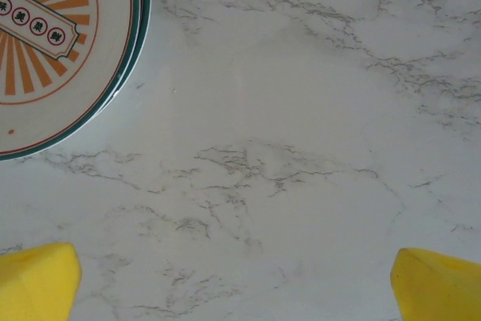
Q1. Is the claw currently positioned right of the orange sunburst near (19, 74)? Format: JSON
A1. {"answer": true}

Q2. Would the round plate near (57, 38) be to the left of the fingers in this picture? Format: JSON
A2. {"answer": true}

